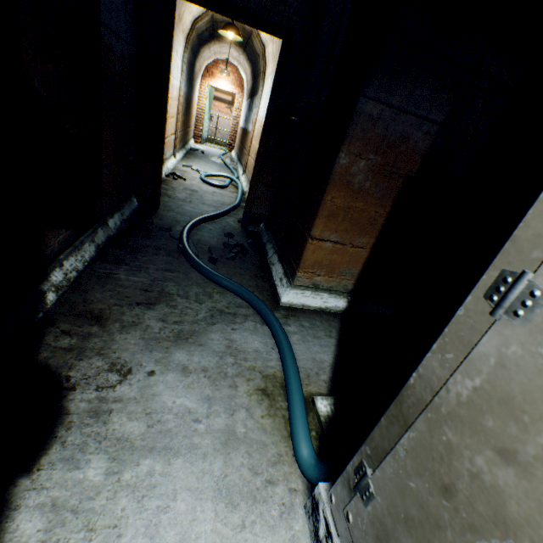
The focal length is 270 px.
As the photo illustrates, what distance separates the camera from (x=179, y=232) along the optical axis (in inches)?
116

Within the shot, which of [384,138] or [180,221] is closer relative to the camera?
[384,138]

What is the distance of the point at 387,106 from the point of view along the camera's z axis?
1.77 metres

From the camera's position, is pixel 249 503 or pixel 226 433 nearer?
pixel 249 503

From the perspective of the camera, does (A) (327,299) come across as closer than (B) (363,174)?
No

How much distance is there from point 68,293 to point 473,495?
2.13m

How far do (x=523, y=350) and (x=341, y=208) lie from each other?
1.74 meters

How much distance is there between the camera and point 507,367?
0.47 m

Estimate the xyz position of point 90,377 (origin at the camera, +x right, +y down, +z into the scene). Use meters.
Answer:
(-0.88, 0.51, 1.32)

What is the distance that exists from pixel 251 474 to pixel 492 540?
91 cm

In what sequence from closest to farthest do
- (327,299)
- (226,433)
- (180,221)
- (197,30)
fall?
(226,433) → (327,299) → (180,221) → (197,30)

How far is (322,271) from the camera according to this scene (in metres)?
2.33

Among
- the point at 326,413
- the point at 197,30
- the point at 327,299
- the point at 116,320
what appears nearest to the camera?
the point at 326,413

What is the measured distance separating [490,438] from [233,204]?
4.17m

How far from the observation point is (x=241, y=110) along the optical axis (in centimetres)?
1083

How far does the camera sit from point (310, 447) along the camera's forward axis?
1.21 meters

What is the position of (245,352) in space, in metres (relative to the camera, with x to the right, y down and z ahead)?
(-0.17, 0.52, 1.73)

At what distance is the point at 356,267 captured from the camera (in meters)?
2.37

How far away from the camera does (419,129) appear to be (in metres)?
1.88

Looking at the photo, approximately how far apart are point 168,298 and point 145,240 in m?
0.98

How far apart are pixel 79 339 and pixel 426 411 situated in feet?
5.43

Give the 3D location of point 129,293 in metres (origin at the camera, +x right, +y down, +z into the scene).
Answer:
(-1.01, 0.16, 1.93)

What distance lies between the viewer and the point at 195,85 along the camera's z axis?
8797 mm
